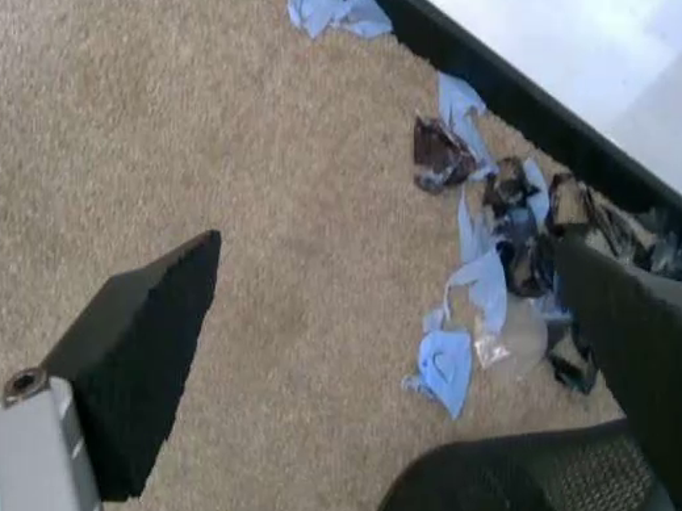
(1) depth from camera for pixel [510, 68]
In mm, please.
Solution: 407 mm
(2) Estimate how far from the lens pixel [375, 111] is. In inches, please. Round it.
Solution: 17 in
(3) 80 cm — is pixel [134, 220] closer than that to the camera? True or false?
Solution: true
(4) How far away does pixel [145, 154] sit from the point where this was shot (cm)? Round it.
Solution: 36 cm
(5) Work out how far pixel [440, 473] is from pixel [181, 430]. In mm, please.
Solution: 207 mm
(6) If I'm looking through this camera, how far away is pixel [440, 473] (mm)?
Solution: 348 mm
